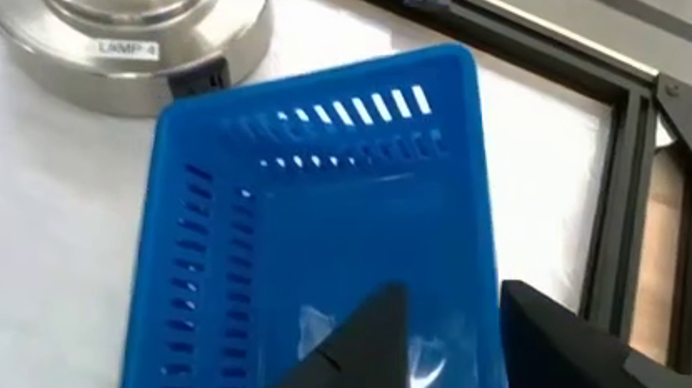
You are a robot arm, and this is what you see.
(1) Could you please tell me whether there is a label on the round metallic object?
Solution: Yes, there is a small white label on it.
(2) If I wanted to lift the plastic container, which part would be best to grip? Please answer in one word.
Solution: Rim
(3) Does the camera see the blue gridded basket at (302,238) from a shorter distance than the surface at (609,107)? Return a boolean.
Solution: true
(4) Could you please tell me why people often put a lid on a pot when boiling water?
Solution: A lid traps heat, so the water boils faster and uses less energy.
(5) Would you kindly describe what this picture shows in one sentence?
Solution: A blue plastic basket with slotted sides sits on a white surface near a round metallic base and a dark frame, with dark gripper fingers blurred in the foreground.
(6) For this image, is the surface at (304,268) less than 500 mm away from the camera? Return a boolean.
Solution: true
